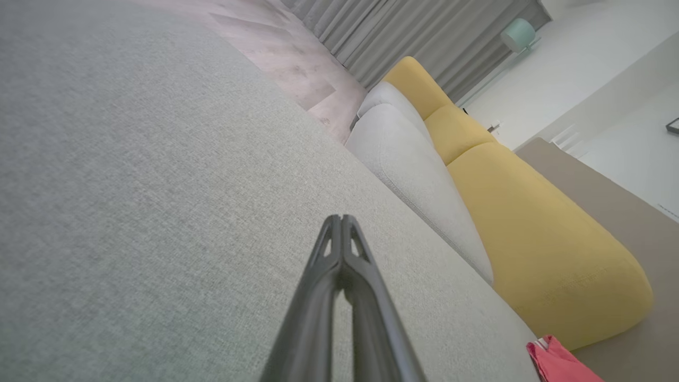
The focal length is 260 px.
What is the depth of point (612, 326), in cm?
69.6
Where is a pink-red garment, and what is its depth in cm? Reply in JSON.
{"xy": [559, 367], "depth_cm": 42.1}
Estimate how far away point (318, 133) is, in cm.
38.2
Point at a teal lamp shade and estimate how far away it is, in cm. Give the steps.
Position in the image: (517, 36)
Endpoints: (508, 25), (528, 45)
Size in the image = √((528 - 508)² + (45 - 25)²) = 28 px
Physical size ≈ 28.0 cm
Depth = focal length · physical size / size in the image = 260 · 28.0 / 28 = 260.0 cm
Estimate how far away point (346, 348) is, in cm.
18.2
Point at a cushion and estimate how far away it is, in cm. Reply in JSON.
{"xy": [388, 145], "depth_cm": 82.2}
